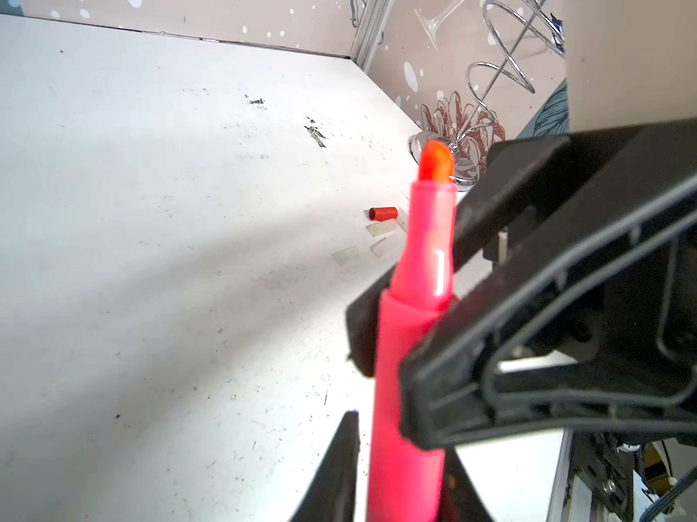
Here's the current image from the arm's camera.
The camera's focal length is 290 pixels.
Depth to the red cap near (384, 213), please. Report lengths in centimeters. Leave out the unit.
39.0
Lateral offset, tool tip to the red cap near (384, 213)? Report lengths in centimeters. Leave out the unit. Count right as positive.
-0.1
